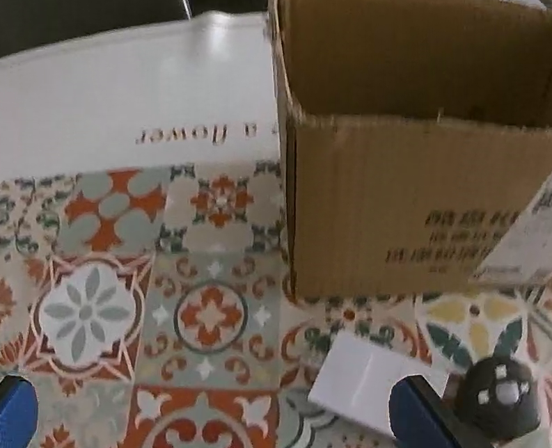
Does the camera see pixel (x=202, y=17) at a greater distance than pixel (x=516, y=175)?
yes

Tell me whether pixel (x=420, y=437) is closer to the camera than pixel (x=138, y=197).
yes

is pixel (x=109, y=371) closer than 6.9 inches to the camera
no

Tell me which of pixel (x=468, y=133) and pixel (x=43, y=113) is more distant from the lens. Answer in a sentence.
Of pixel (x=468, y=133) and pixel (x=43, y=113), the one sitting further away is pixel (x=43, y=113).

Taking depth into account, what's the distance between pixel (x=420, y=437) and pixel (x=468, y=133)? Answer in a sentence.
distance from pixel (x=420, y=437) to pixel (x=468, y=133) is roughly 4.8 inches

